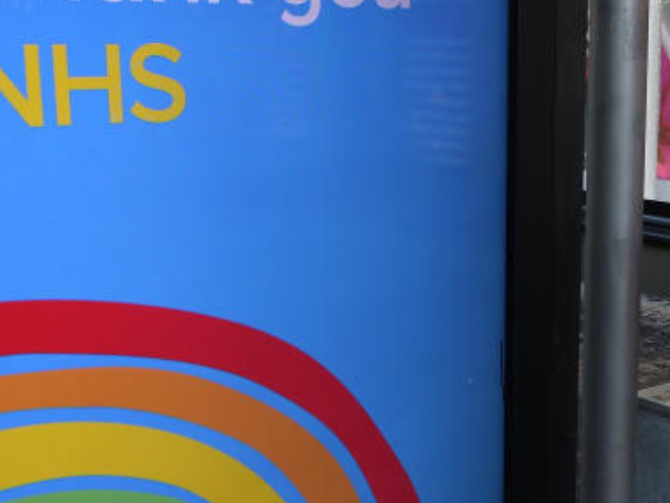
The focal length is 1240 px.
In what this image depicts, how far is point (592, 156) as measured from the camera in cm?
285

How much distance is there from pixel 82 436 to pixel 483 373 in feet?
2.76

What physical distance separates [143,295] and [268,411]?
32 cm

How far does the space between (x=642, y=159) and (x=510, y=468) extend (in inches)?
31.6

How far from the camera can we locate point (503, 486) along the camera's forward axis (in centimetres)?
257

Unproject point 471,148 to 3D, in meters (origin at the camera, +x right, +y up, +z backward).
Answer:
(0.26, 0.20, -2.40)

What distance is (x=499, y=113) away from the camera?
95.7 inches

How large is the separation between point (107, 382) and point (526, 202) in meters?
0.90

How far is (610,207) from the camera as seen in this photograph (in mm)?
2829

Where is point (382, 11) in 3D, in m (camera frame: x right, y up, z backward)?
(0.09, 0.42, -2.25)

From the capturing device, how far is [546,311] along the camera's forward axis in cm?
253

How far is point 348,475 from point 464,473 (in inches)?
11.6

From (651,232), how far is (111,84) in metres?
7.91

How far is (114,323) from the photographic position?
6.67 ft

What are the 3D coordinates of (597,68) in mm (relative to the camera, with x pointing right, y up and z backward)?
(594, 415, -2787)

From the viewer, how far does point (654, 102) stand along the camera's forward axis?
32.1 ft

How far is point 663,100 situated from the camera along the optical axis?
9855mm

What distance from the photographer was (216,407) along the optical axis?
2.15 meters
